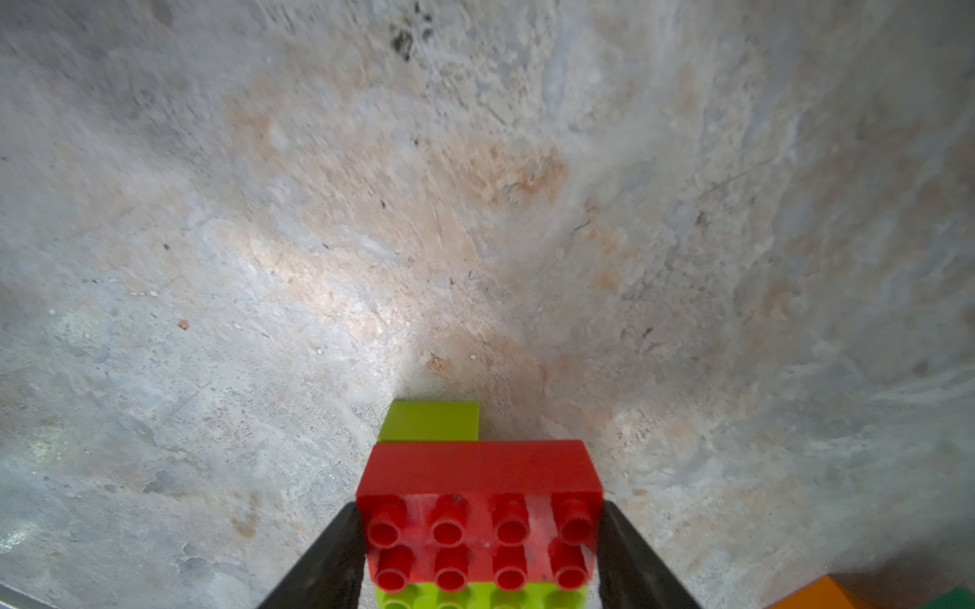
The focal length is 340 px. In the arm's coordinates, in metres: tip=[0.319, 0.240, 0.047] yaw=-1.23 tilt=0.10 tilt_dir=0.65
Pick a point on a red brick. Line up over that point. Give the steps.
Red brick: pixel (478, 470)
Going straight down, the gripper lands at: (475, 516)
Gap right in the image: about 0.000 m
Gap up in the image: about 0.016 m
Image right, in the arm's axes = (cos(yaw), sin(yaw)) = (cos(-1.23), sin(-1.23)) = (0.334, -0.942)
Image up, in the arm's axes = (-sin(yaw), cos(yaw)) = (0.942, 0.334)
Move = gap right * image right + gap up * image up = 0.000 * (0.334, -0.942) + 0.016 * (0.942, 0.334) = (0.015, 0.005) m
Goal = tip + move = (0.319, 0.240) + (0.015, 0.005) = (0.334, 0.245) m
Distance to move = sqrt(0.015^2 + 0.005^2) = 0.016 m
Already lined up (within 0.02 m)? 0.016 < 0.02, so yes
